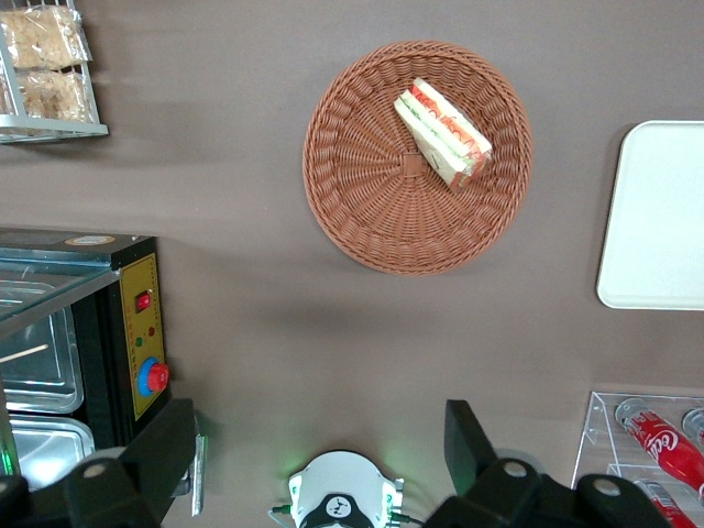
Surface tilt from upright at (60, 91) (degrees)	79 degrees
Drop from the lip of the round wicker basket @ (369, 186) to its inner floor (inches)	1.7 in
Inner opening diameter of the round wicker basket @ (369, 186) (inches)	10.8 in
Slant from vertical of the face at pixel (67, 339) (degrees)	63 degrees
